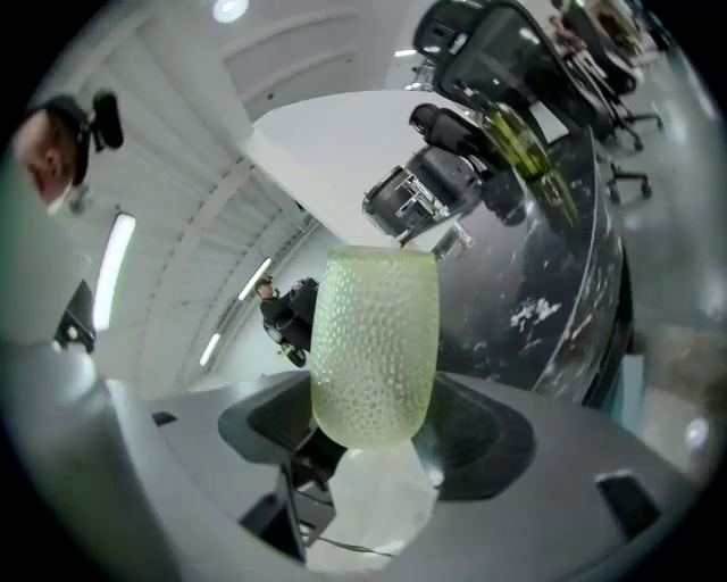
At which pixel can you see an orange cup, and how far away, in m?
I don't see any orange cup in this image.
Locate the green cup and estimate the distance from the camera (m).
<375, 341>, 0.068 m
